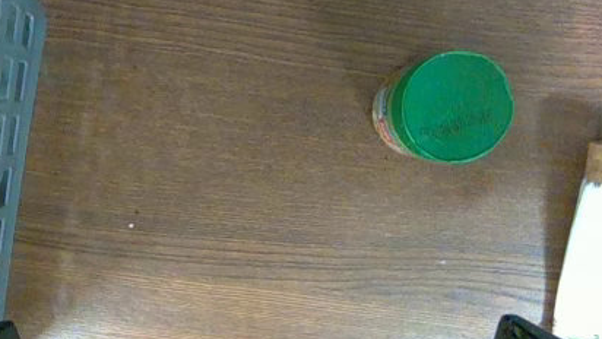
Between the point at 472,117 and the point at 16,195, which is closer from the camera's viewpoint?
the point at 472,117

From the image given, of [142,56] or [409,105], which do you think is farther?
[142,56]

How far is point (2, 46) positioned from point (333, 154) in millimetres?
236

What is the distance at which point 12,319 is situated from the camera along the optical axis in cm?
36.4

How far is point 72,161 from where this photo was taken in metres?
0.356

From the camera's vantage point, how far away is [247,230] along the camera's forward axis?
1.210 feet

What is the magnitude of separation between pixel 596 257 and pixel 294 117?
0.818ft

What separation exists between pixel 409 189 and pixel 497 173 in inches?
2.69

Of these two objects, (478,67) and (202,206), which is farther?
(202,206)

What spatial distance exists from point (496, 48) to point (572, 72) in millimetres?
61

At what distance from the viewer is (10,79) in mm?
300

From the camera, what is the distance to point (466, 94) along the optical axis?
0.286 metres

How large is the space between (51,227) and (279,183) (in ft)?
0.603

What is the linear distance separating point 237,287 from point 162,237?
0.071 m

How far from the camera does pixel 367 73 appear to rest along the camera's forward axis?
36.5 cm

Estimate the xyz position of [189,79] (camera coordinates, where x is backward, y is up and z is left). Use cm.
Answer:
(-35.7, 6.8, 8.5)

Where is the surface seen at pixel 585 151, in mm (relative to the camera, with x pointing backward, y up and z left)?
(-380, 14, -217)

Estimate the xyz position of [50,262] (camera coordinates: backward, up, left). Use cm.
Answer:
(-36.1, -7.4, 20.0)

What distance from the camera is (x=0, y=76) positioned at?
0.285 metres

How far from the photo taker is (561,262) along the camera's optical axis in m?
0.386

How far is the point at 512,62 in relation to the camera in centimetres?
37.1
